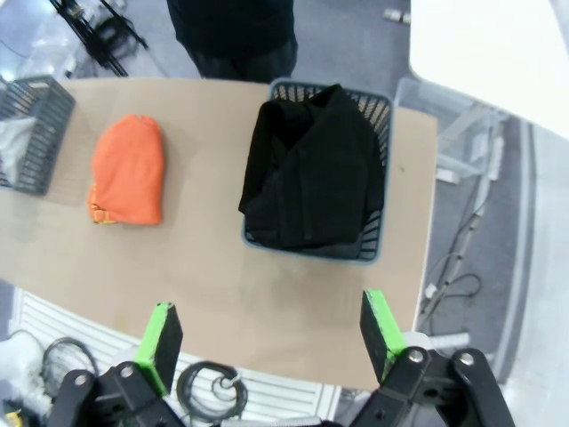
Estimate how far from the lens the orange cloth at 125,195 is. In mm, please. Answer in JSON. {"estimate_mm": 607}
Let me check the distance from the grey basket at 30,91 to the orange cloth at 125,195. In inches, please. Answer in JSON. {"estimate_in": 20.7}
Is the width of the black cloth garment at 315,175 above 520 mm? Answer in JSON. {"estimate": false}
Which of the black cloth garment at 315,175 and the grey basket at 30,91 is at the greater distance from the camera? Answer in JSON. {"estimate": "grey basket"}
